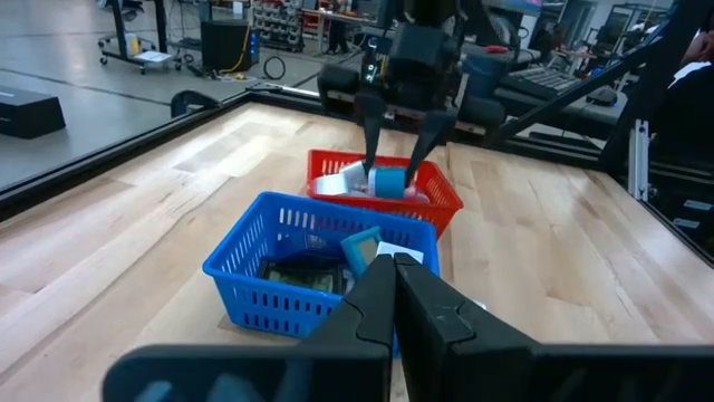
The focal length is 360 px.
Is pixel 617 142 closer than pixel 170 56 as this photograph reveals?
Yes

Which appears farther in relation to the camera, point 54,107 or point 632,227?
point 54,107

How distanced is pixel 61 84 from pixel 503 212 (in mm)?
3929

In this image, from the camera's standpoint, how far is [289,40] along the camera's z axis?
186.86 inches

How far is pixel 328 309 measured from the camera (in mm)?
224

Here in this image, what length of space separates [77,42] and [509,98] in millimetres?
5308

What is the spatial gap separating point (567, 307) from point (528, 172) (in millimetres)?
344

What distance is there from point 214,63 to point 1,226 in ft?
12.566

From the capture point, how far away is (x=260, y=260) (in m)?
0.296

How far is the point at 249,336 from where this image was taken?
0.827 ft

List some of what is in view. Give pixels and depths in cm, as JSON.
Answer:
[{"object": "red tray", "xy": [441, 207], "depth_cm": 34.4}]

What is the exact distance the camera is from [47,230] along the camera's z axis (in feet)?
1.033

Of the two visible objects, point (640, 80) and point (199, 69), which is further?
point (199, 69)

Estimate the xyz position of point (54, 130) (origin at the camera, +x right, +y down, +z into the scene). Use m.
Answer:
(-2.000, -0.485, 2.335)

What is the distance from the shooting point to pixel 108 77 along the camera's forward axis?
11.176 ft

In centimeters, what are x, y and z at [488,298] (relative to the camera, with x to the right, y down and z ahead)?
(11.5, 8.5, 32.4)

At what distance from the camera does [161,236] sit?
0.332m

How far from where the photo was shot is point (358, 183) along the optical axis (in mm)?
371
